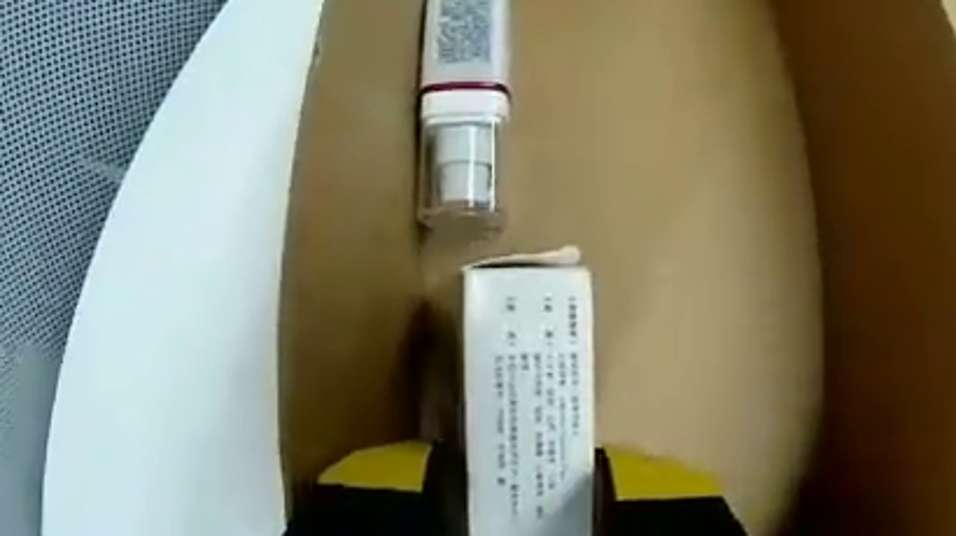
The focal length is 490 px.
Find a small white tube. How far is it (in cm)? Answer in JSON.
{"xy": [462, 61], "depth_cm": 14.7}
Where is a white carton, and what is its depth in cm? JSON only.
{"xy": [530, 315], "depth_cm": 9.2}
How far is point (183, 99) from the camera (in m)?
0.181
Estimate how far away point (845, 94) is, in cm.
14.5
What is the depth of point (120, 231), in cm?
16.8
